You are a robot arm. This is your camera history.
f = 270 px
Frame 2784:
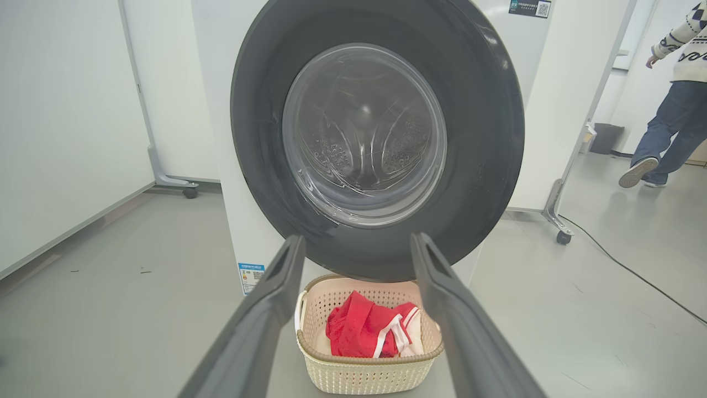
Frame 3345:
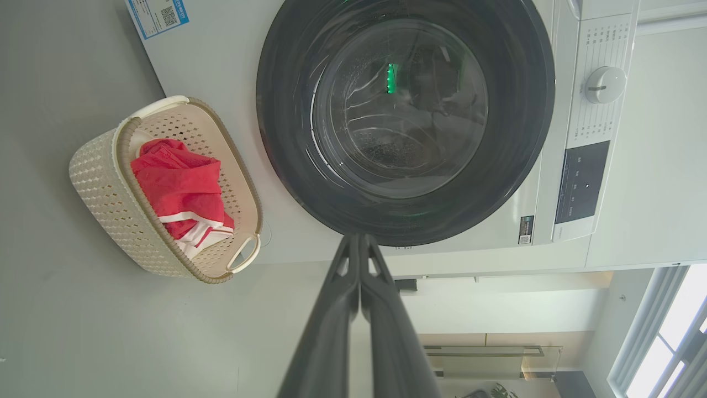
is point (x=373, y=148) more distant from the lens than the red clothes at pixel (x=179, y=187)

yes

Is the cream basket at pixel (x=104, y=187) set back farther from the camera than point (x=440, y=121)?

no

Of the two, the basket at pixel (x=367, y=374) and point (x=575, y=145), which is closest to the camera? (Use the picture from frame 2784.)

the basket at pixel (x=367, y=374)

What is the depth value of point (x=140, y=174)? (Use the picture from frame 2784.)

1.066 m

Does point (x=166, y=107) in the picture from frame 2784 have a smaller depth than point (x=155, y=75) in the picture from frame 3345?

no

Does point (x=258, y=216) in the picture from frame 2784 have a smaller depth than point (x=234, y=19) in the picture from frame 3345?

no

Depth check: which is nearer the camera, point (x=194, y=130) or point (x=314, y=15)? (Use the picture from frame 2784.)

point (x=314, y=15)

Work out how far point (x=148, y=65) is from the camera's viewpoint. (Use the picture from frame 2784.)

0.957 m

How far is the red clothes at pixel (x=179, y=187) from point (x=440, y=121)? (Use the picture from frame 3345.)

0.452 m

